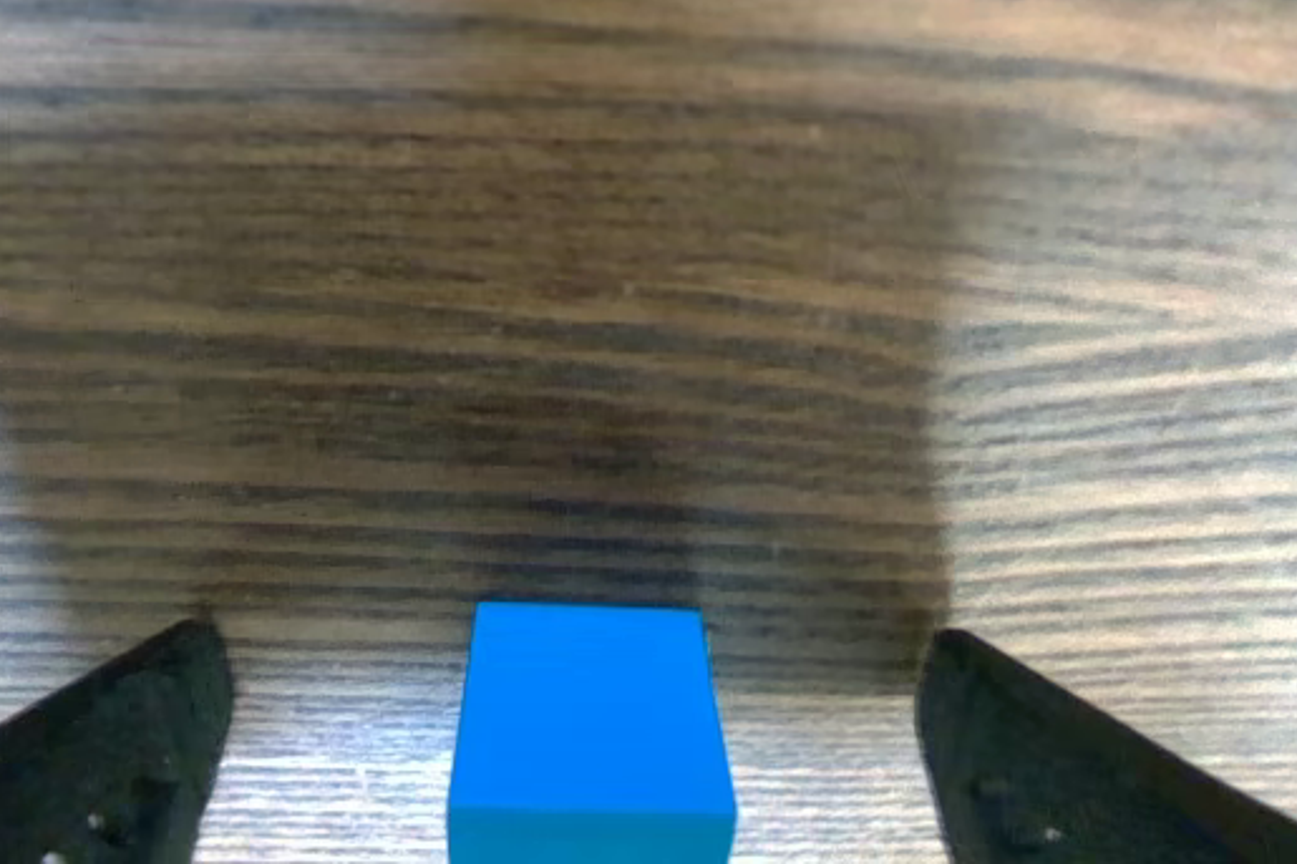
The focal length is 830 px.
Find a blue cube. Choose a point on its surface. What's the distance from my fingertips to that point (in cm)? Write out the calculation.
Where the fingertips would meet: pixel (576, 663), depth: about 9.8 cm
Blue cube: pixel (590, 784), depth: about 7.2 cm
Ahead = object depth - fingertip depth = 7.2 - 9.8 = -2.6 cm
Right of the fingertips: about 0.1 cm
Down from the fingertips: about 0.3 cm
Distance = sqrt(ahead^2 + right^2 + down^2) = sqrt((-2.6)^2 + 0.1^2 + 0.3^2) = 2.6 cm
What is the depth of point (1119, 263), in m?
0.08
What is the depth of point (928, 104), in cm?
7.0
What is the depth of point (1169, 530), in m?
0.09
